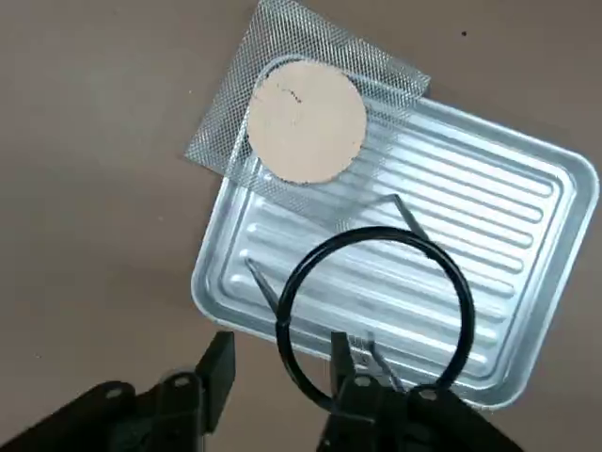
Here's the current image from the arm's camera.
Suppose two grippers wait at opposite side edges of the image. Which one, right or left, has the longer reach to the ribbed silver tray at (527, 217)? Left.
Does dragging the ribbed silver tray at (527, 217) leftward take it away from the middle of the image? No.
